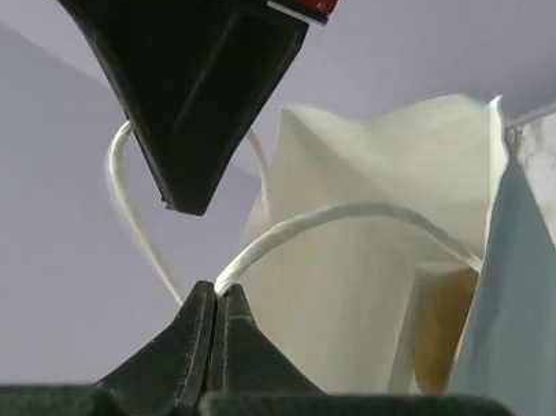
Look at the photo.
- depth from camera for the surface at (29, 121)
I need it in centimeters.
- I'd estimate 71.0 centimeters.
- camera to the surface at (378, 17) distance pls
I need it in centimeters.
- The surface at (378, 17) sits about 66.1 centimeters away.
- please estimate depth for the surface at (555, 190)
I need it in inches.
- I'd estimate 25.0 inches.
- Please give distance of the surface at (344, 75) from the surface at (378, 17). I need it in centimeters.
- Approximately 10.4 centimeters.
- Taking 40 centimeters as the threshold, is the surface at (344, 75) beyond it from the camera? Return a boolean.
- true
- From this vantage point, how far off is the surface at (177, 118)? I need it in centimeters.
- It's about 17.7 centimeters away.
